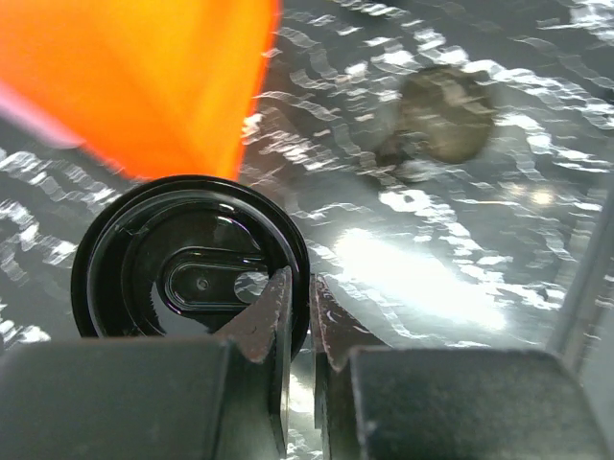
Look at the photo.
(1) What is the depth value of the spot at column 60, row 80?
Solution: 187 millimeters.
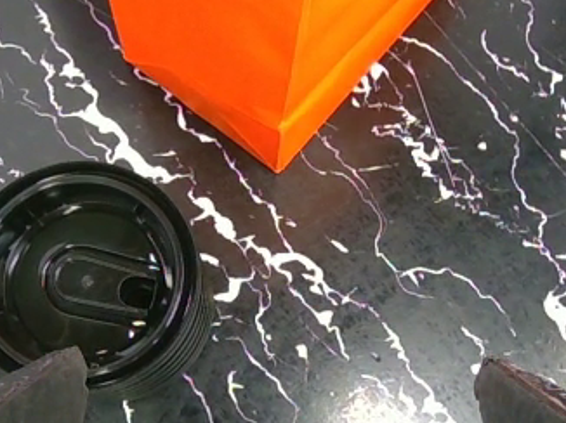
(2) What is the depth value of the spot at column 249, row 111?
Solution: 326 millimeters.
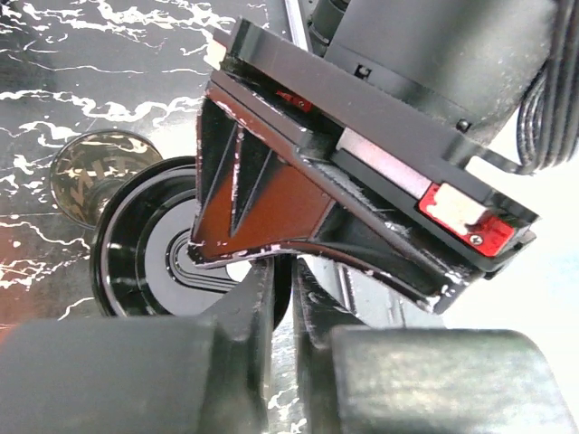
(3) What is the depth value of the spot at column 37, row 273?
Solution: 322 millimeters.
